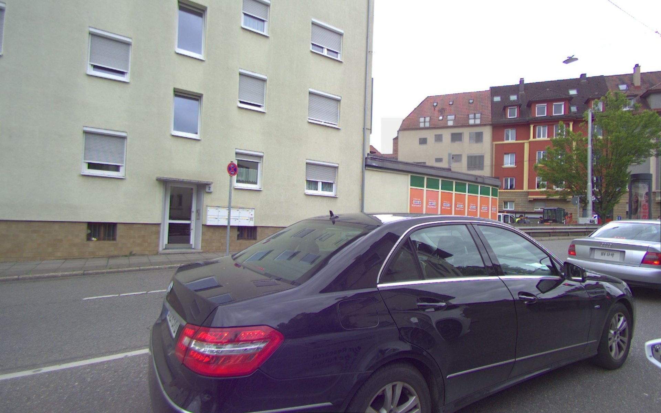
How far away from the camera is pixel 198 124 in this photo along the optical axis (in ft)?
39.1

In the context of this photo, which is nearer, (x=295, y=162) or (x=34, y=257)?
(x=34, y=257)

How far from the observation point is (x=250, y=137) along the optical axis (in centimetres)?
1283

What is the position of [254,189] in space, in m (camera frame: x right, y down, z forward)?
(-3.00, -0.71, 12.90)

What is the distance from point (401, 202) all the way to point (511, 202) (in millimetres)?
37061

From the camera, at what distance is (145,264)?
9.02 metres

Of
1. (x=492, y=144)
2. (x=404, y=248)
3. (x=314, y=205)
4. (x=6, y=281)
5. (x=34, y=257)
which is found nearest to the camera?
(x=404, y=248)

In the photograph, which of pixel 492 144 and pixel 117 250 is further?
pixel 492 144

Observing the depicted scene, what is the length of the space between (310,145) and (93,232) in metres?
8.16

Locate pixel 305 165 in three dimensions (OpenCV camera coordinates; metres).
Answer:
(-1.16, -1.77, 14.29)

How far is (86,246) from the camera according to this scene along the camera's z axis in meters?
10.1

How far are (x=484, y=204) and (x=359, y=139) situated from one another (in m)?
10.1

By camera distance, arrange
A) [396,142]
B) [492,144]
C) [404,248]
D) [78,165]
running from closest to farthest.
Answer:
[404,248] → [78,165] → [492,144] → [396,142]

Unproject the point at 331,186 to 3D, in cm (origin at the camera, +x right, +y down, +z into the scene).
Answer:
(-7, -98, 1502)

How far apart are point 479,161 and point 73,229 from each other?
48.7 m

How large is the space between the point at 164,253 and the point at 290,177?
17.6 ft

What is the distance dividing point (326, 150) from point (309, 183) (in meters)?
1.60

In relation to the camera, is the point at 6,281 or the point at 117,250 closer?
the point at 6,281

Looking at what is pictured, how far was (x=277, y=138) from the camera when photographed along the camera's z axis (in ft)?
43.9

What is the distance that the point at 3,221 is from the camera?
9.15 m

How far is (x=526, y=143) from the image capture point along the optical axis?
153 ft

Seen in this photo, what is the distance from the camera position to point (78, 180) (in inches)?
393

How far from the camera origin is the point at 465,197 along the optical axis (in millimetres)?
19846
